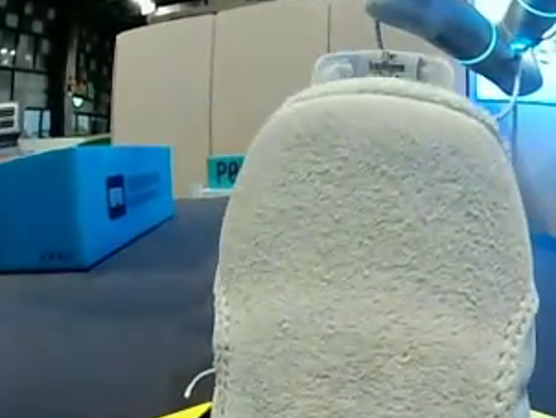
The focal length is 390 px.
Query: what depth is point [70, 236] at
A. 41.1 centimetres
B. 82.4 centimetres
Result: A.
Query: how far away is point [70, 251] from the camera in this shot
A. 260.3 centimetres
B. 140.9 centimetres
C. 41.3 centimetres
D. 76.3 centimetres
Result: C.
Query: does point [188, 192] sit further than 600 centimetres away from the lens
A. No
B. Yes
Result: A.
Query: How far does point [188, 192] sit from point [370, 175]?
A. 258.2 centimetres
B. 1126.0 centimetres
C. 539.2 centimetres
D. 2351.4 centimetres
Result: A.
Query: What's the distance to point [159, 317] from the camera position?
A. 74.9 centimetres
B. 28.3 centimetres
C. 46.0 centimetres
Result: B.
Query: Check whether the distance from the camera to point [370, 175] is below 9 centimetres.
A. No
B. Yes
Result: B.
